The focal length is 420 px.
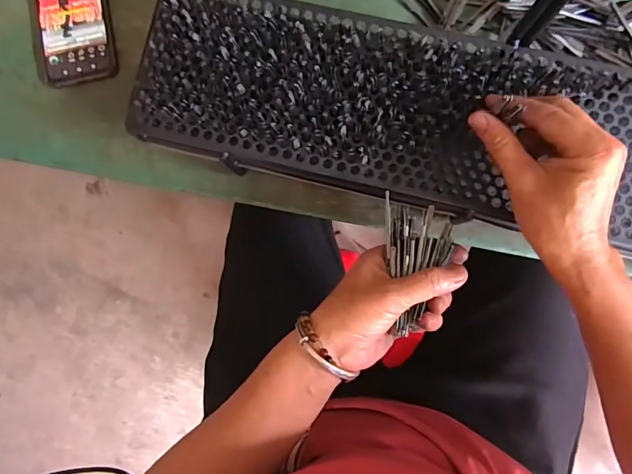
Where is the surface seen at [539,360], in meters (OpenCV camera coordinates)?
(0.223, 0.123, 0.421)

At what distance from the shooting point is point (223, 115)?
35.6cm

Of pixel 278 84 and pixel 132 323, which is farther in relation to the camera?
pixel 132 323

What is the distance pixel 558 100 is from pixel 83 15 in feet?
1.512

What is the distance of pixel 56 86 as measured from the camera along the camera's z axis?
17.59 inches

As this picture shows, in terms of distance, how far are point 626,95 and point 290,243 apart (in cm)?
35.7

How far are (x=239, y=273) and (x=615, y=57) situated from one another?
1.494 feet

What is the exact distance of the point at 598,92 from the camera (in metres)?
0.333

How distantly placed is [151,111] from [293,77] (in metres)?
0.127

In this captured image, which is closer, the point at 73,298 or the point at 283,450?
the point at 283,450

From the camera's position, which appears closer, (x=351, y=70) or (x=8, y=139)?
(x=351, y=70)

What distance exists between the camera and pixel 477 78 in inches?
13.01

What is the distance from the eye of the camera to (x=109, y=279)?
1.113m

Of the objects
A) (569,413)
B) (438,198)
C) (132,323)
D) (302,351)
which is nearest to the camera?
(302,351)

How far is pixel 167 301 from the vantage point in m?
1.074

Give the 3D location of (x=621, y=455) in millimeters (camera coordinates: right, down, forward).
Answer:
(221, 158, 305)

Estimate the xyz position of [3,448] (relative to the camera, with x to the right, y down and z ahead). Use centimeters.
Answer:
(-78.8, 53.2, 109.5)

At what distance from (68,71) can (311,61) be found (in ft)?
0.893

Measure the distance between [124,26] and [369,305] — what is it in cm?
39.0

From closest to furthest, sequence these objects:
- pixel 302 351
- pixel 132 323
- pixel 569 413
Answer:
pixel 302 351 < pixel 569 413 < pixel 132 323

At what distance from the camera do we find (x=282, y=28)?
0.350m

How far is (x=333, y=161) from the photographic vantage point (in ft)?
1.149

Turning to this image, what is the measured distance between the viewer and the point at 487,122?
0.957 feet
